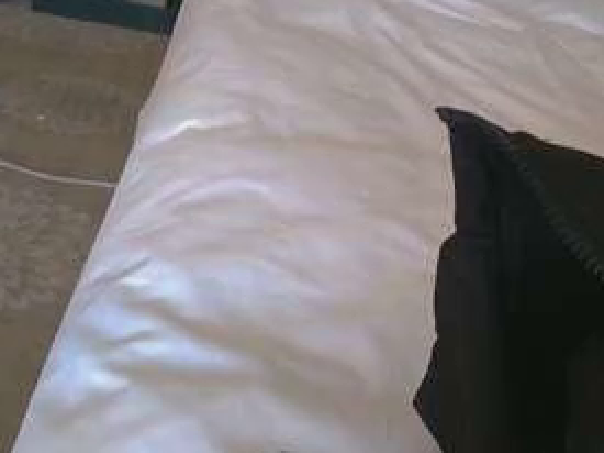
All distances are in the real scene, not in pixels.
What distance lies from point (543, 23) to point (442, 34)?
0.246 m

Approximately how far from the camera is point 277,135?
726 mm

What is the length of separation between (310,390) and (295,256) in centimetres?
13.2

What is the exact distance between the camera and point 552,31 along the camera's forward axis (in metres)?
1.243

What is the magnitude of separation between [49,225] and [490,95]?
1064 mm

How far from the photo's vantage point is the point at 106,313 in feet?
1.701

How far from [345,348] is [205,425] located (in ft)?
0.357

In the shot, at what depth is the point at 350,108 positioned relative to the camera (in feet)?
2.636

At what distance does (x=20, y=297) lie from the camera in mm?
1529

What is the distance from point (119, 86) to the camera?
2.368 meters

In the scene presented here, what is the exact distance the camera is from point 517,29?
1.198 m

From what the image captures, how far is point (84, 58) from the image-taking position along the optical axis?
2.499 meters

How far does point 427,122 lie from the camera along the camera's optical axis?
0.820 meters

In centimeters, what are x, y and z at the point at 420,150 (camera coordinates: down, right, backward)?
(-6.6, 10.4, -75.0)

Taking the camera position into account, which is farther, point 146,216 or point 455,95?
point 455,95

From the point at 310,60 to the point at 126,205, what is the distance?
0.327 metres

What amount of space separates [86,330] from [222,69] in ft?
1.301

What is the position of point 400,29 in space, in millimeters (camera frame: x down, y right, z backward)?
(-245, 125, -1086)

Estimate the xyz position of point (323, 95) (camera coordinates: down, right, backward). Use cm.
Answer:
(-12.2, 2.3, -82.4)

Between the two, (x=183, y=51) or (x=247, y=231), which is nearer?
(x=247, y=231)
